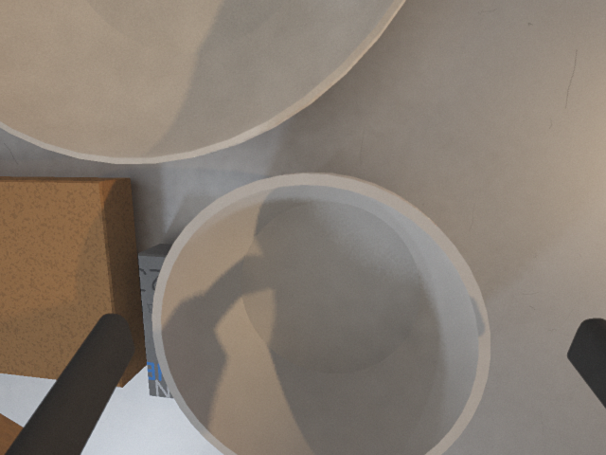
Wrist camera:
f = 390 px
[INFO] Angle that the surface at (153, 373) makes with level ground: 1 degree
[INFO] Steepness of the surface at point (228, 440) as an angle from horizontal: 89 degrees
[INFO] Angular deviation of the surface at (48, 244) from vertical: 90 degrees
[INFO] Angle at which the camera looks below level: 75 degrees
